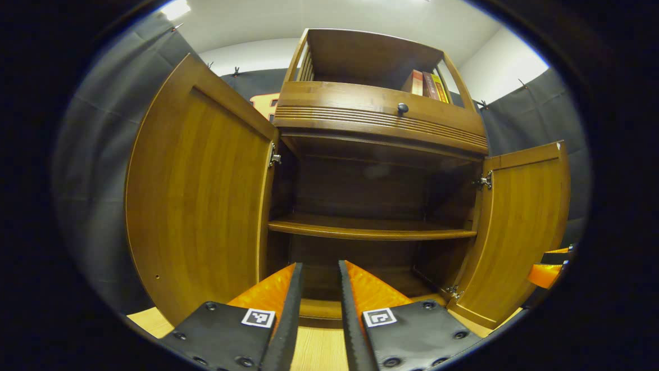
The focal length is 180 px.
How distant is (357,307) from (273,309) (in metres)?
0.044

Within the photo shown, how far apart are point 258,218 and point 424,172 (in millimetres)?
681

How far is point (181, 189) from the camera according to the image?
0.138m

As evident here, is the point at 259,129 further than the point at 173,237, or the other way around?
the point at 259,129

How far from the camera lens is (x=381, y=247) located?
27.51 inches

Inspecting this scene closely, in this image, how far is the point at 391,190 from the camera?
2.322 ft

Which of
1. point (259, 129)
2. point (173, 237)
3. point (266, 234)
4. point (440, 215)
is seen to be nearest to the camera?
point (173, 237)

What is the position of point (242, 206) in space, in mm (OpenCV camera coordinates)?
(-142, 39, 268)

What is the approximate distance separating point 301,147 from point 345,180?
0.252 m

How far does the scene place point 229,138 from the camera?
0.210 m

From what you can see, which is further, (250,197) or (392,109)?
(392,109)

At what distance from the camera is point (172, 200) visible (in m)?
0.125

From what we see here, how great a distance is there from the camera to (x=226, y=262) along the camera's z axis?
0.721 ft

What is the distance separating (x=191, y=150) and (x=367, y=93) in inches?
15.42

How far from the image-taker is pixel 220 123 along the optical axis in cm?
18.4

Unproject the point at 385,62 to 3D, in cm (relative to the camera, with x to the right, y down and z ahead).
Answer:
(27.3, -64.6, 62.1)

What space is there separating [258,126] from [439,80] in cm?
75.6

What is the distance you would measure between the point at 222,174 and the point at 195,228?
89 mm

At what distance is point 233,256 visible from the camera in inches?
9.53

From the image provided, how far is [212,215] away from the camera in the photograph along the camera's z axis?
0.632ft

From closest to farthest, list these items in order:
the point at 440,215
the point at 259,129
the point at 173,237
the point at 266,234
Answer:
the point at 173,237 → the point at 259,129 → the point at 266,234 → the point at 440,215

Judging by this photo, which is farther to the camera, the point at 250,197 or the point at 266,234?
the point at 266,234

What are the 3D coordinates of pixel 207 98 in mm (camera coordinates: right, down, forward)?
(-136, -112, 146)
